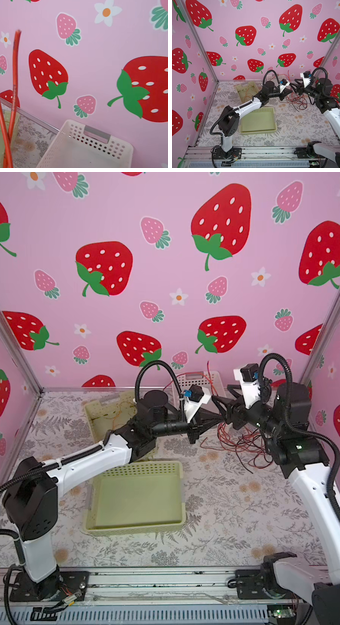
Question: What distance separates point (117, 39) from the camera? Use m. Digits only.
Answer: 0.480

Question: How far is the white perforated basket at (118, 149) away from point (126, 34)? Use m. Digits only.
Answer: 0.319

Question: Let me check the distance from point (148, 20) to point (137, 18). Use m. Digits only.
Answer: 0.022

Question: What depth does the camera see the white perforated basket at (118, 149) at? Use m. Digits only.
Answer: 0.575

